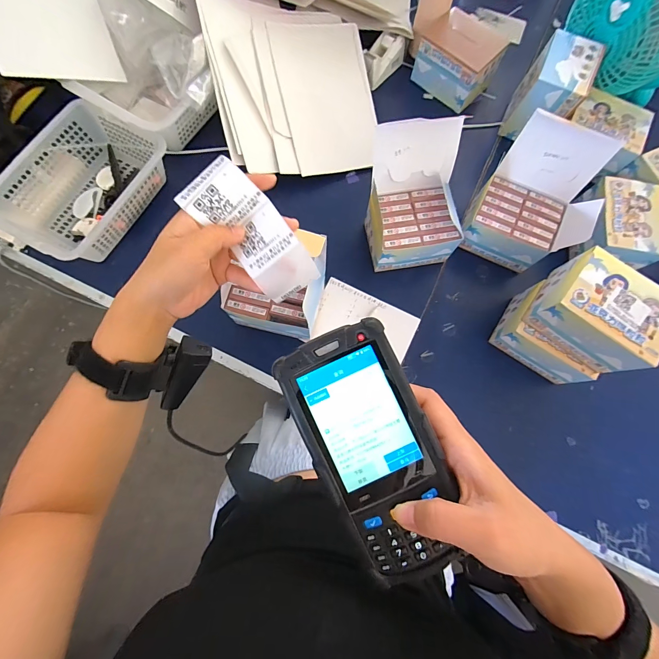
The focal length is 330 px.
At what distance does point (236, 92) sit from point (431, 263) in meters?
0.46

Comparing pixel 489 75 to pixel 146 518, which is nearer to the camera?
pixel 489 75

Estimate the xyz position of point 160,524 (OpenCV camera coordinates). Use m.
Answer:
(-0.657, 0.758, 1.262)

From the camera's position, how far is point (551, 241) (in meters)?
0.54

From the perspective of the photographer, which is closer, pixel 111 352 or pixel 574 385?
pixel 111 352

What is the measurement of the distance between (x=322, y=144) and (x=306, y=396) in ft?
1.93

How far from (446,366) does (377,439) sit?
419 millimetres

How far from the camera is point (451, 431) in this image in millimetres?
198

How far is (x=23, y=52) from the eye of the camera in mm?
526

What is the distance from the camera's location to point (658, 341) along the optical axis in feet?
1.32

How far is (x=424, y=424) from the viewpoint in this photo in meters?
0.19

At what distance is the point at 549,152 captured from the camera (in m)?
0.51

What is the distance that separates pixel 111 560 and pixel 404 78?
1.79 m

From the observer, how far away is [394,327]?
57.8 centimetres

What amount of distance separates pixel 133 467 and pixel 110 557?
327 mm

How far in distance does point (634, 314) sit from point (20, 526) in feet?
2.12

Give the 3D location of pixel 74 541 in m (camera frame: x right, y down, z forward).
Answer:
(-0.189, 0.157, 0.241)

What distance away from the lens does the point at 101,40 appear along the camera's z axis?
58.8cm

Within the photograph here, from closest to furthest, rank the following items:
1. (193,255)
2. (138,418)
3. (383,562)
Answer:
(383,562), (193,255), (138,418)

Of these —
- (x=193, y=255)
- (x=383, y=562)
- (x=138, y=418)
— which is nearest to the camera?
(x=383, y=562)

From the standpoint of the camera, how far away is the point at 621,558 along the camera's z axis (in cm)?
51.0

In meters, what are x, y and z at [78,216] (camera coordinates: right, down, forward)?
(-0.464, -0.210, 0.602)

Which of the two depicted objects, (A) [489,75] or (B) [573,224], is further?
(A) [489,75]
